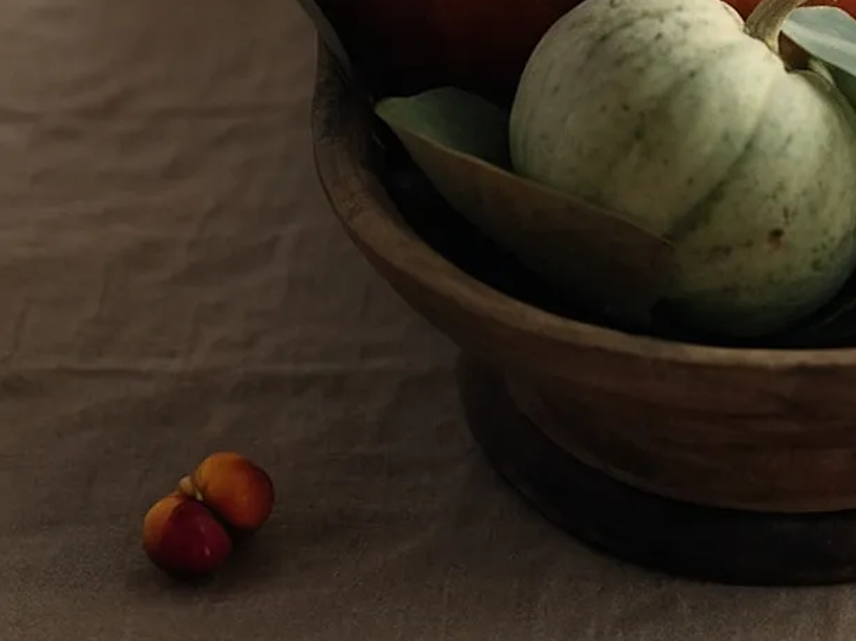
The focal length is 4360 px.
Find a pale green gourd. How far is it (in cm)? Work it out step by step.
Position in the image: (704, 147)
Endpoints: (562, 18), (846, 275)
Size in the image = sqrt((846 - 562)^2 + (275 - 18)^2) = 383 px
Physical size ≈ 7.9 cm
Depth = focal length * physical size / size in the image = 4360 * 7.9 / 383 = 89.9 cm
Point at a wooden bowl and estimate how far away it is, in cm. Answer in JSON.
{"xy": [782, 409], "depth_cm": 88.6}
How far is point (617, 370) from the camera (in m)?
0.884
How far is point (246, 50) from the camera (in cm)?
110.0
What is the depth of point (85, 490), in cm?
96.5
